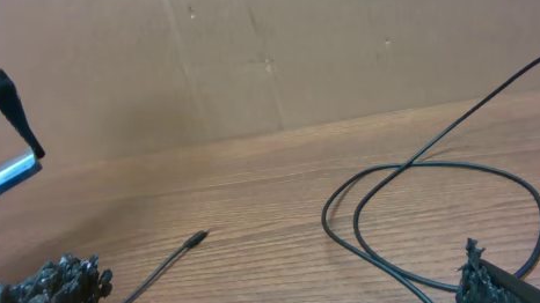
Measured along the approach axis, the fingertips are short of the phone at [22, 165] by 20 centimetres.
To be in line with the phone, the fingertips should slide 21 centimetres to the left.
